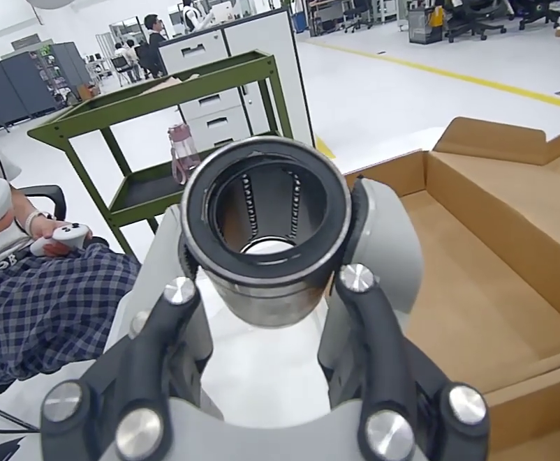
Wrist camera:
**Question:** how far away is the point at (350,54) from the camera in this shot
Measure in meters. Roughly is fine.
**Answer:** Close to 4.49 m.

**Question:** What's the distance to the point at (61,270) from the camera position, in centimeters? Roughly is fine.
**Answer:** It's roughly 55 cm from the lens.

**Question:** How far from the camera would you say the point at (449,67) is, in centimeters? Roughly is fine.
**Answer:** It's roughly 302 cm from the lens.

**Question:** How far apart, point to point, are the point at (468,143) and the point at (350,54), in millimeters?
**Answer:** Estimated: 4707 mm.

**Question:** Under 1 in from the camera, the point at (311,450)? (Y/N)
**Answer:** N.

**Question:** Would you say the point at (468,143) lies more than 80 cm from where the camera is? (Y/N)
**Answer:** N.

